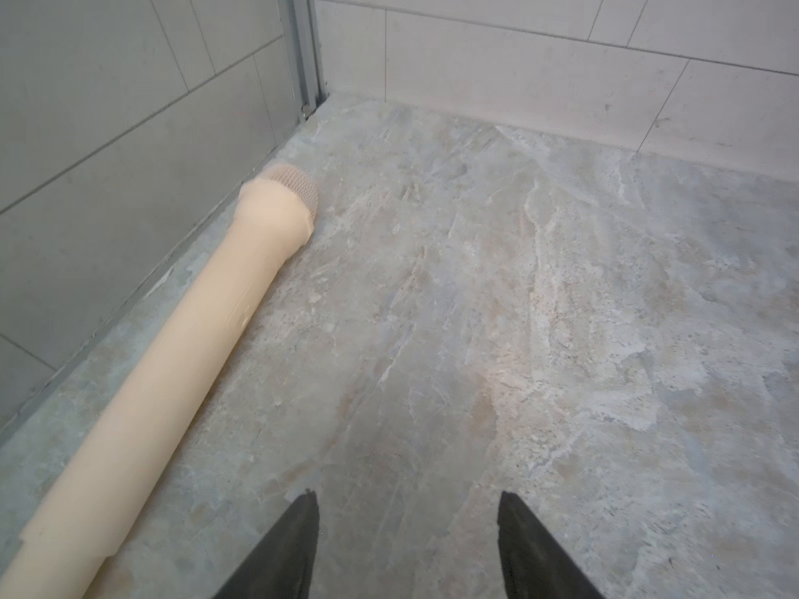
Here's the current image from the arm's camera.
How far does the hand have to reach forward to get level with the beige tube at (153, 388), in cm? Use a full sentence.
The remaining forward travel before the fingers are even with the beige tube at (153, 388) is 6.1 centimeters.
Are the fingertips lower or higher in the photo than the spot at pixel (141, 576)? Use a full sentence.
In the photo, the fingertips appear higher than the spot at pixel (141, 576).
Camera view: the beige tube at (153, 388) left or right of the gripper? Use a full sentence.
Relative to my fingers, the beige tube at (153, 388) is on my left.
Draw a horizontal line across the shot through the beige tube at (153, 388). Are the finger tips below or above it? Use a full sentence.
In the shot, the finger tips are below the beige tube at (153, 388).
